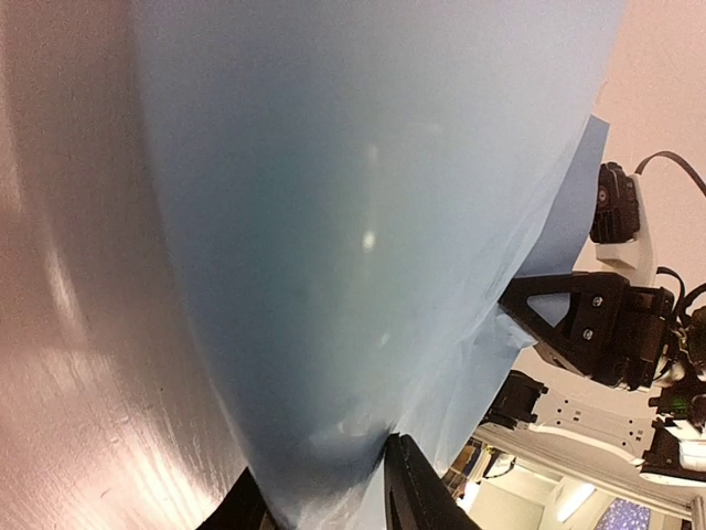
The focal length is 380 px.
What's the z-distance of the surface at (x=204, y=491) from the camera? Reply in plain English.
The depth is 5 inches.
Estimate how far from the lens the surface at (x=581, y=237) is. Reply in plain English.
The depth is 8 inches.
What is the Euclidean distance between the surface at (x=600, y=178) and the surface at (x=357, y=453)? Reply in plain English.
About 9 inches apart.
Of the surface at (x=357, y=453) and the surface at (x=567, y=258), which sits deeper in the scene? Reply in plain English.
the surface at (x=567, y=258)
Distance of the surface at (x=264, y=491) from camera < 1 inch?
No.
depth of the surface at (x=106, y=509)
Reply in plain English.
It's 3 inches away.
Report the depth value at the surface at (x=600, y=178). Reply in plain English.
8 inches from the camera.
